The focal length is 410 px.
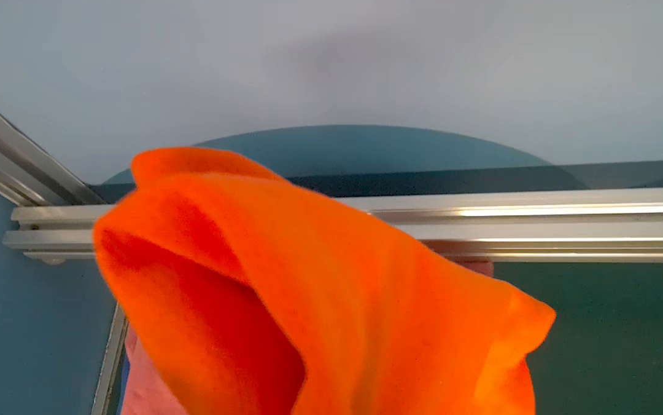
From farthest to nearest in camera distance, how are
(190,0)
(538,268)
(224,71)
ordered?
1. (538,268)
2. (224,71)
3. (190,0)

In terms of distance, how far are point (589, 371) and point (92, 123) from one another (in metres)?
0.369

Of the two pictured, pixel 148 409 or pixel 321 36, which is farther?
pixel 148 409

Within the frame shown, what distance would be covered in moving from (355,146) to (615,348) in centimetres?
22.0

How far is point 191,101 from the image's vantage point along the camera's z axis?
0.249 m

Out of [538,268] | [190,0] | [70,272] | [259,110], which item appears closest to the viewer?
[190,0]

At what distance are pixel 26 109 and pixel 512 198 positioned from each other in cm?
31.0

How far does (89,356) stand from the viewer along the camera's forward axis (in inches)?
14.12

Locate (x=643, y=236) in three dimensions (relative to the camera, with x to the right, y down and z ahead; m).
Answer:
(0.174, 0.016, 0.238)

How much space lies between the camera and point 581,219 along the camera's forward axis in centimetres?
25.2

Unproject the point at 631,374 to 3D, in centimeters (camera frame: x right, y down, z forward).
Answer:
(20.0, 10.5, 27.6)

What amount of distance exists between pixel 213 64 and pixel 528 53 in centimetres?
15.7

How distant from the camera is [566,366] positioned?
28.4 cm

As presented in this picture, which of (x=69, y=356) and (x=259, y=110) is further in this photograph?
(x=69, y=356)

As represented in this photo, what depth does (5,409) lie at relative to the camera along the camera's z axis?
0.287 metres

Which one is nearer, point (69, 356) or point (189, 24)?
point (189, 24)

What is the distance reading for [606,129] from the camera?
0.261 metres

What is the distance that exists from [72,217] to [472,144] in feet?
0.954

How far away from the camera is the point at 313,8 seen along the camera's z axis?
192 millimetres

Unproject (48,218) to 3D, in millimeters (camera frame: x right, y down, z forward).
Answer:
(-217, 9, 304)

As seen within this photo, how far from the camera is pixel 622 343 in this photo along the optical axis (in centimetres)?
28.5

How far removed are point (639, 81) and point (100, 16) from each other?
0.269m

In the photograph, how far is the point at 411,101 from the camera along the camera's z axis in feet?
0.800
